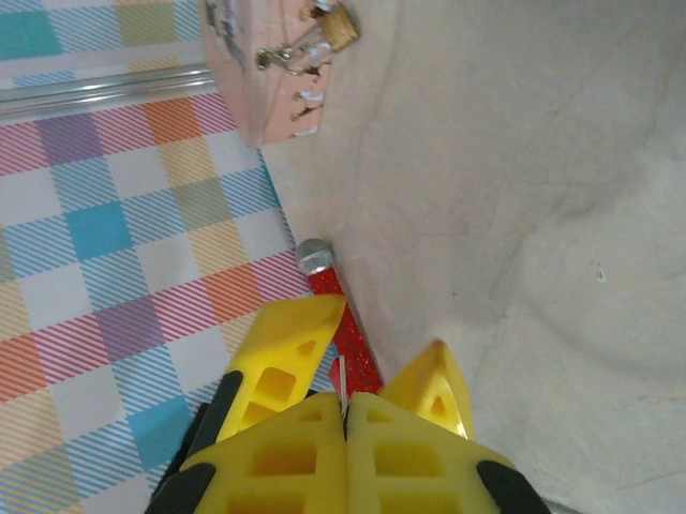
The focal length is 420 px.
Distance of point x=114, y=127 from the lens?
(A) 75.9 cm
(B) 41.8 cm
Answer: A
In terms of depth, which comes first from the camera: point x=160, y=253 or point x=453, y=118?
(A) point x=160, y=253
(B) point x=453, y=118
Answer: B
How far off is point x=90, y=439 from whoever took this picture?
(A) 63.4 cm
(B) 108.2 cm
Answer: A
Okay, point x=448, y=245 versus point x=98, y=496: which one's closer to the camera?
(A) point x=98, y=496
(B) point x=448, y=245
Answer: B
